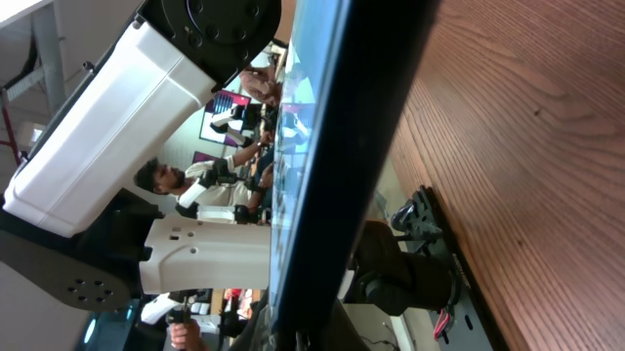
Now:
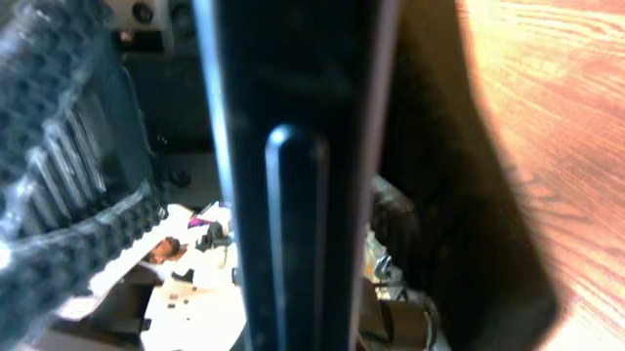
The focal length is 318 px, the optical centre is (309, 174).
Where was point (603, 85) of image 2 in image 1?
out of view
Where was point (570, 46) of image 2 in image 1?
out of view
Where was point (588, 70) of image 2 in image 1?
out of view
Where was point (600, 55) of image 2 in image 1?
out of view
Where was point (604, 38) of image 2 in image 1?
out of view
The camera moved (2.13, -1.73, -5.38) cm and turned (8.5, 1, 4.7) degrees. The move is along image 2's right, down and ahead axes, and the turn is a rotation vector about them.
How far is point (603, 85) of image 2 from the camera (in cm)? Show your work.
Match in image 1: out of view, so can't triangulate
Depth ≈ 29.7 cm
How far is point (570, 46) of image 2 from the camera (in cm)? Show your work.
Match in image 1: out of view, so can't triangulate
Depth ≈ 33.5 cm
